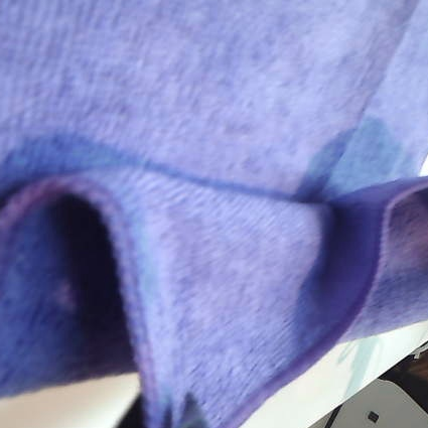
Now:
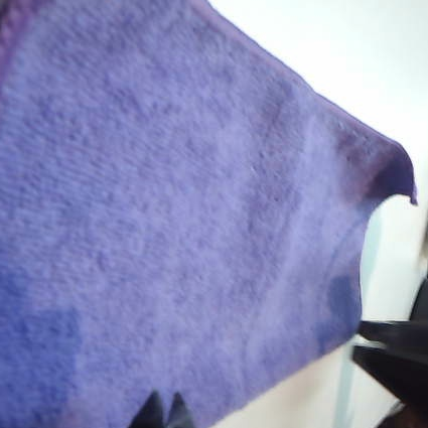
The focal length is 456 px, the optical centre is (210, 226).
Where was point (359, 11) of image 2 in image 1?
out of view
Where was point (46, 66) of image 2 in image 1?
out of view
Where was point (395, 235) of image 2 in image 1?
out of view
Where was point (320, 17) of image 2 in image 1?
out of view
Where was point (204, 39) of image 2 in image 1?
out of view
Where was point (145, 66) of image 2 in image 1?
out of view
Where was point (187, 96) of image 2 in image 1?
out of view
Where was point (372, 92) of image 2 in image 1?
out of view
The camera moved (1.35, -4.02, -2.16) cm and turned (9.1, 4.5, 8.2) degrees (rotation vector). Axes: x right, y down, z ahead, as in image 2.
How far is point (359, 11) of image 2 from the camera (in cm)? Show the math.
In image 1: out of view, so can't triangulate
Depth by eye ≈ 25.1 cm
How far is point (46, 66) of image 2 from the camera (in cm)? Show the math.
In image 1: out of view, so can't triangulate
Depth by eye ≈ 9.3 cm
